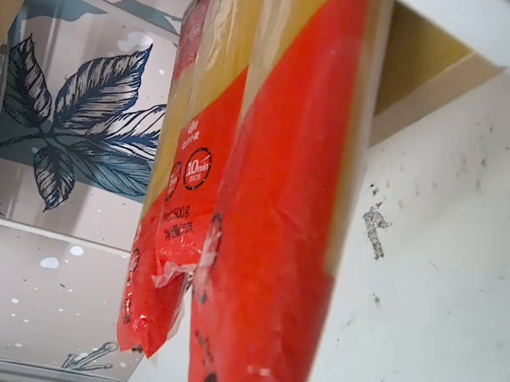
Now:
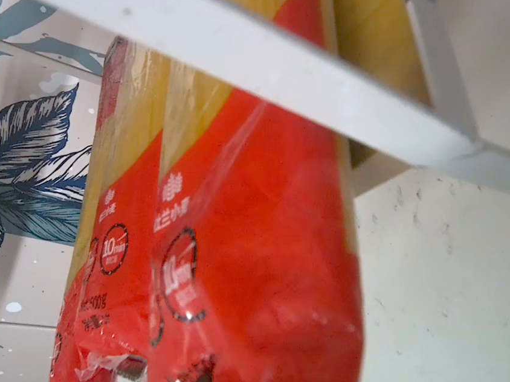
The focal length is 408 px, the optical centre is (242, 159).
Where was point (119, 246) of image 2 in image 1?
[203, 166]
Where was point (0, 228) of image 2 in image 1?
[71, 175]
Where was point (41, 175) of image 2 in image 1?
[112, 130]
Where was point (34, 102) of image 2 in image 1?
[111, 60]
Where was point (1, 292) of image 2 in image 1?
[67, 235]
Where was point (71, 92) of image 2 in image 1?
[144, 52]
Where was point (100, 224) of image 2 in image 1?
[183, 150]
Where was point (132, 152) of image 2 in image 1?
[216, 89]
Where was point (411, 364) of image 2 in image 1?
[461, 322]
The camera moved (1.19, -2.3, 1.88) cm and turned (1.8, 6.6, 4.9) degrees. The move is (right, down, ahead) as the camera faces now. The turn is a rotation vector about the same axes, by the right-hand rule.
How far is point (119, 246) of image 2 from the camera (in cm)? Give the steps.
Same point in image 1: (203, 166)
Lens distortion: small, but non-square pixels can throw off triangulation
Depth by eye ≈ 17.4 cm
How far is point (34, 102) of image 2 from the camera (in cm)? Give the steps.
Same point in image 1: (111, 60)
Lens distortion: small, but non-square pixels can throw off triangulation
Depth by eye ≈ 49.1 cm
